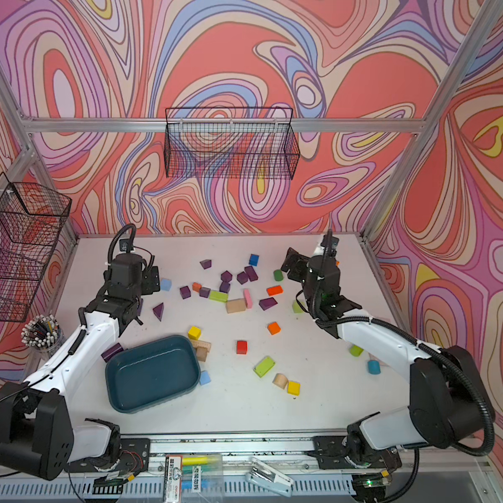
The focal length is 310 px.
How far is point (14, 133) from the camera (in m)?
0.897
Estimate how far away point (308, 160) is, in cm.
102.8
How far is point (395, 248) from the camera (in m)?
1.090
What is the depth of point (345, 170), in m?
1.050
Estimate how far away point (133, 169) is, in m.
1.044
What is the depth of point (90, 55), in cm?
79.4
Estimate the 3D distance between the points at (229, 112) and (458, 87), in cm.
60.9
